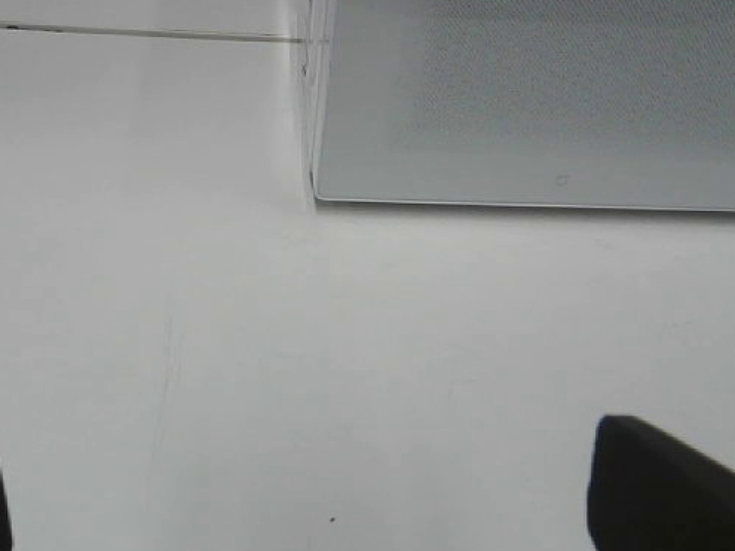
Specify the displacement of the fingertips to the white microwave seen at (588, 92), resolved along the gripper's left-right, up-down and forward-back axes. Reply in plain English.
It's 6.5 in right, 1.4 in up and 12.7 in forward.

